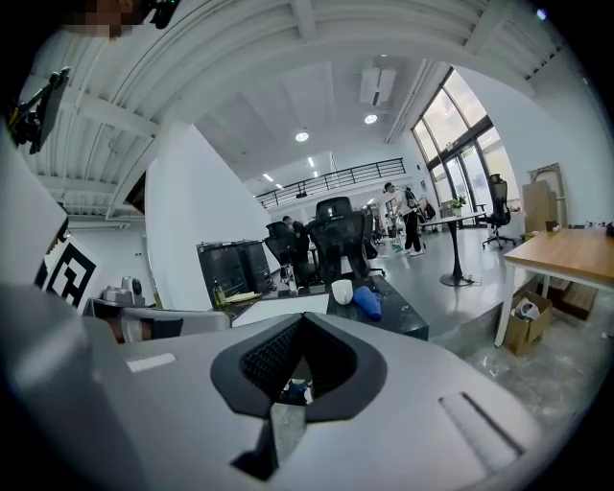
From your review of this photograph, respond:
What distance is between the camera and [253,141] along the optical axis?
4827mm

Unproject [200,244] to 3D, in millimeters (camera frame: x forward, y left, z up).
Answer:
(1441, 1221, -15)

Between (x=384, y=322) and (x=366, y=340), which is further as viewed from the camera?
(x=384, y=322)

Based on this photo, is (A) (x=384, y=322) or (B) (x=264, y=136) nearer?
(A) (x=384, y=322)

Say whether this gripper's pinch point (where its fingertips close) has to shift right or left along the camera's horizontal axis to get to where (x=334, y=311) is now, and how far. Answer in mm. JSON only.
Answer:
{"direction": "right", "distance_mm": 113}

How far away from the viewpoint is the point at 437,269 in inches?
67.33

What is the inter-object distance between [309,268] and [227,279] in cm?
96.2

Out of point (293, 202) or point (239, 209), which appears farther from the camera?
point (293, 202)

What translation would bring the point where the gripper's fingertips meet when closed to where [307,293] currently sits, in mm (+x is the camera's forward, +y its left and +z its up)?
(658, -12, -227)

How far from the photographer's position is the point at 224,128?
3.815 m

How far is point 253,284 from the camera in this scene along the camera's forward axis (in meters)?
2.147

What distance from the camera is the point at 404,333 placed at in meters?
0.287

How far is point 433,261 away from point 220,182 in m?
4.181

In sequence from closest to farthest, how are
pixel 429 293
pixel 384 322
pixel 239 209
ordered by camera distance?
pixel 384 322, pixel 429 293, pixel 239 209

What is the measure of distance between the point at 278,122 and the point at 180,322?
6.159m

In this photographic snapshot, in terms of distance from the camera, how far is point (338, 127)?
4.925m

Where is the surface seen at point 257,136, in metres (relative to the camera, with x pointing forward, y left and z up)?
(4.662, 1.875, 4.075)

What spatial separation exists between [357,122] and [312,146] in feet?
6.994

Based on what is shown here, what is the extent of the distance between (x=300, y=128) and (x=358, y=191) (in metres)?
3.446

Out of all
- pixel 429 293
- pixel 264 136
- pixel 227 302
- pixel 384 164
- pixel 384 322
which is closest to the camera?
pixel 384 322

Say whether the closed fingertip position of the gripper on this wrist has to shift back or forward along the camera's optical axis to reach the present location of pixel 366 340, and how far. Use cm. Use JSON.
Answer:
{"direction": "back", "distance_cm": 4.3}

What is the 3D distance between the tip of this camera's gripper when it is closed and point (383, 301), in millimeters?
501

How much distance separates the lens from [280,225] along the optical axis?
5.140 ft

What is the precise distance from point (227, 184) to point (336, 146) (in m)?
5.036

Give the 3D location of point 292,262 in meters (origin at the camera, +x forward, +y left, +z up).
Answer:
(1.737, 0.175, -0.238)

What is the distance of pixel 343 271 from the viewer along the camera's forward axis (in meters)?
1.255

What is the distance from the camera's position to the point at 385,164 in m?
5.450
